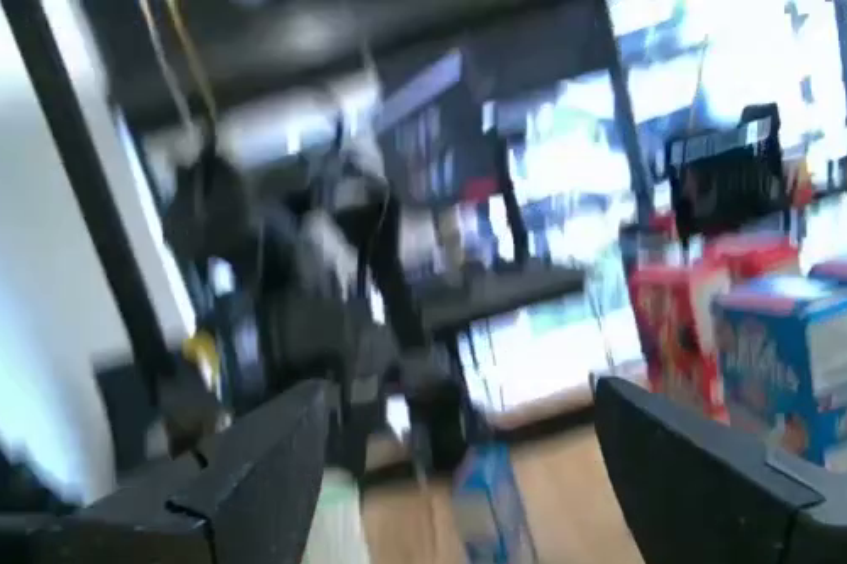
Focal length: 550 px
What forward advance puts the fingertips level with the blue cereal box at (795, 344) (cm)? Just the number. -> 17.5
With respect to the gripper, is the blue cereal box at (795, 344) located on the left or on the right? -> right
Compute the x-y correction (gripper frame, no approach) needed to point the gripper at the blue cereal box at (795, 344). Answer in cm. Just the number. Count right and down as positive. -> 19.6, 6.9
